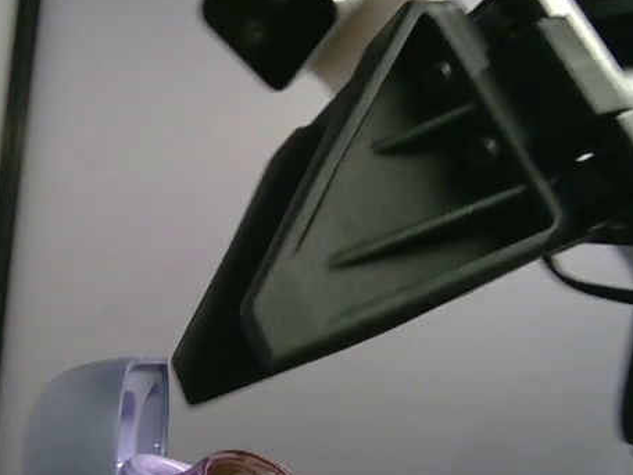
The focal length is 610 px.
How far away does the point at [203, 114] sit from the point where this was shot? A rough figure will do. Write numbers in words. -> seven hundred eighty-three millimetres
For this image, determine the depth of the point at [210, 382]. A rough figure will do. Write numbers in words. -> one hundred thirty-two millimetres
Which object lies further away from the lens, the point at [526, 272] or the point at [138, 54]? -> the point at [138, 54]
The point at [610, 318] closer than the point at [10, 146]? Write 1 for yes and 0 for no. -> 1
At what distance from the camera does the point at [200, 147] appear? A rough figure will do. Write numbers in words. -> seven hundred seventy-eight millimetres
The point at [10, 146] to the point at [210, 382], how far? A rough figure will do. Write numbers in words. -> eight hundred thirty-four millimetres
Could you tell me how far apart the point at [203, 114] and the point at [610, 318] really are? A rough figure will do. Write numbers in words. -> five hundred twenty-two millimetres
